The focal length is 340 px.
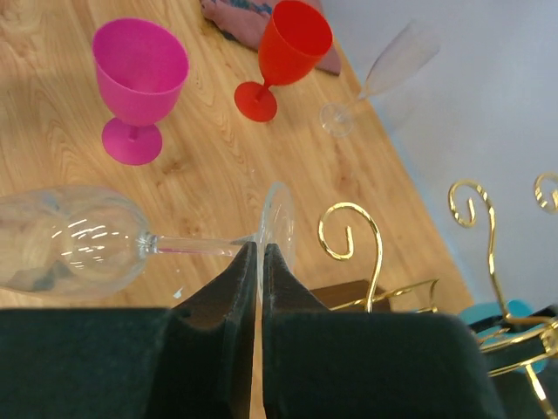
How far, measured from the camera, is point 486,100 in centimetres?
51.3

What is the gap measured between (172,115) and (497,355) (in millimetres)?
458

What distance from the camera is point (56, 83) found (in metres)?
0.431

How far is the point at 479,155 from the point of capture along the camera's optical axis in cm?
54.6

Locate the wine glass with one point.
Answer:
(70,240)

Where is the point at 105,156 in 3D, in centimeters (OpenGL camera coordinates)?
(-21.7, 6.4, -43.0)

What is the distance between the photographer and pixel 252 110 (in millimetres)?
545

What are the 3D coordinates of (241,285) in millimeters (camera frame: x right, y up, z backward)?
(-10, -22, -95)

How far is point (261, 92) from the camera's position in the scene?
53.7cm

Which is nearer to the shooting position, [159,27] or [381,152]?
[159,27]

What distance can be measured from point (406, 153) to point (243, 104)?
1.084ft

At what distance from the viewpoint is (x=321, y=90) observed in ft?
2.062

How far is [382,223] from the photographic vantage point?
23.25 inches

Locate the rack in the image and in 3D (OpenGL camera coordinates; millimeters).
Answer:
[350,291], at (109, -126, -503)

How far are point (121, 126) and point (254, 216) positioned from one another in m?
0.216

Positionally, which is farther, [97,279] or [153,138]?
[153,138]

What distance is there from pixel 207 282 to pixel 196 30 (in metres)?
0.402

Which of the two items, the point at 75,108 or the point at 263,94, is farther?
the point at 263,94

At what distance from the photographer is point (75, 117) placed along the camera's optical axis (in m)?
0.428
